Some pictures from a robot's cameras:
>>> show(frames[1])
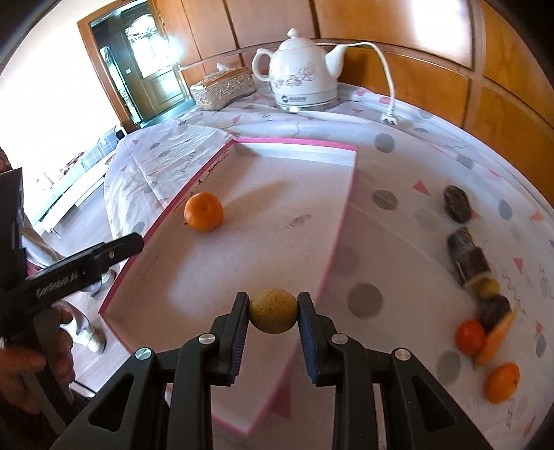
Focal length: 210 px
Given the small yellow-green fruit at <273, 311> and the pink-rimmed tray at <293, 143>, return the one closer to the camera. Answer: the small yellow-green fruit
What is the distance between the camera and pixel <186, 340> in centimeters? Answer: ~15.7 cm
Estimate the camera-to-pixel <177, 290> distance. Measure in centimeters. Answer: ~18.7 cm
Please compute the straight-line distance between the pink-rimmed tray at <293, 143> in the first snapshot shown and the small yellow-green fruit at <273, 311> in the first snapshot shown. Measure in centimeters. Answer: ~22.7 cm
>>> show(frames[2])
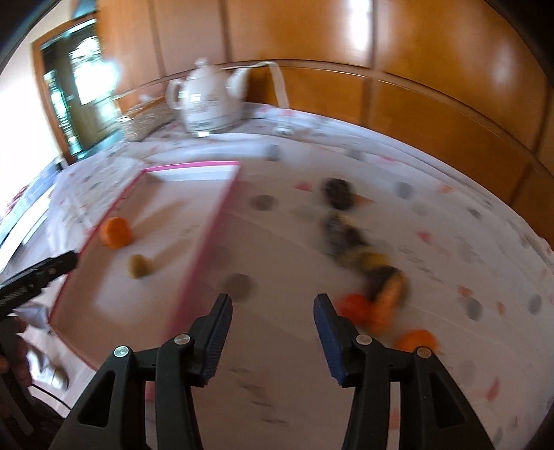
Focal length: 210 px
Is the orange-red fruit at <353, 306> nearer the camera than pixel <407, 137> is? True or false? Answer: true
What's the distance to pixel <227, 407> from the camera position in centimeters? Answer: ~12.5 cm
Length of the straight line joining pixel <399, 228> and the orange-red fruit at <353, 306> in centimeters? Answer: ~14.1 cm
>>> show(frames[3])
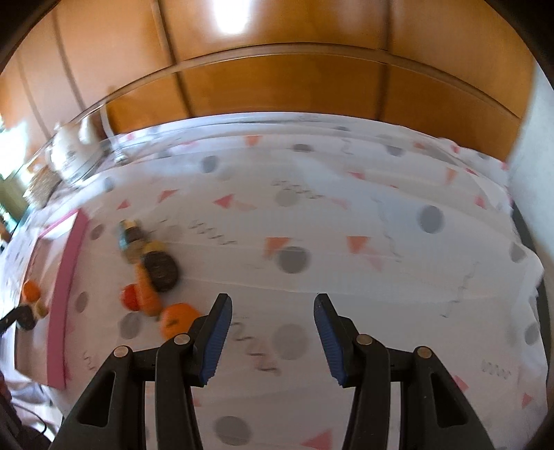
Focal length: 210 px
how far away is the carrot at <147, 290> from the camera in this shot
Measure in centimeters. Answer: ~16.6 cm
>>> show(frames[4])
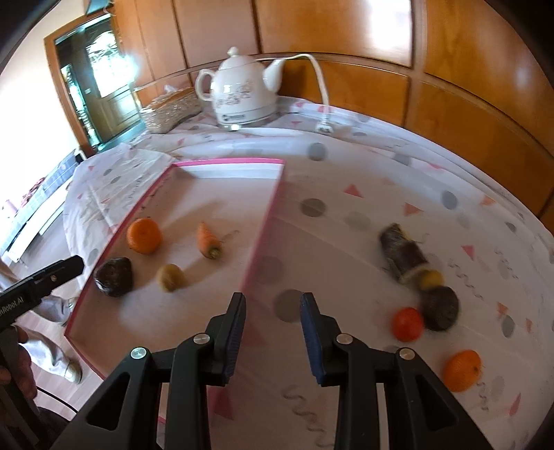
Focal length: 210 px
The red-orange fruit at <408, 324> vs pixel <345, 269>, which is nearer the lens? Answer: the red-orange fruit at <408, 324>
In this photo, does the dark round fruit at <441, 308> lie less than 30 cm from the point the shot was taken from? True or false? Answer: true
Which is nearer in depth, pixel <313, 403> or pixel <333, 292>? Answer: pixel <313, 403>
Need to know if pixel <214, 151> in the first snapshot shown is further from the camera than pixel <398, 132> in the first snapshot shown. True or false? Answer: true
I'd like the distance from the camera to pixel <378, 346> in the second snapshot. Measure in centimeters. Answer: ~6.8 cm
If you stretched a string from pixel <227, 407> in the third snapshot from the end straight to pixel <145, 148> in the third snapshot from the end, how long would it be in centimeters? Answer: ~56.5 cm
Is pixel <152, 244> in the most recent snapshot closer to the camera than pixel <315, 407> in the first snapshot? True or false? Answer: false
